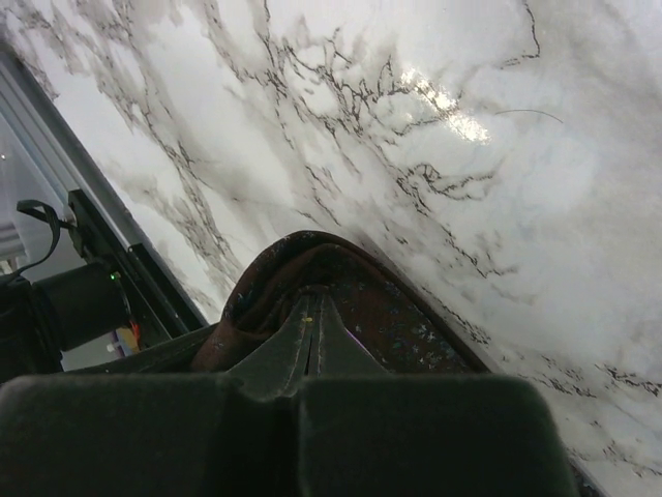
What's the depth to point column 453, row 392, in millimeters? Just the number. 33
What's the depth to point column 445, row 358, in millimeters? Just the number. 155
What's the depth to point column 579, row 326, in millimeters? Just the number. 126
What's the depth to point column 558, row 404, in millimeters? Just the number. 139
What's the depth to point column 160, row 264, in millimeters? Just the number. 314
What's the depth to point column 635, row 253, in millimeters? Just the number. 110
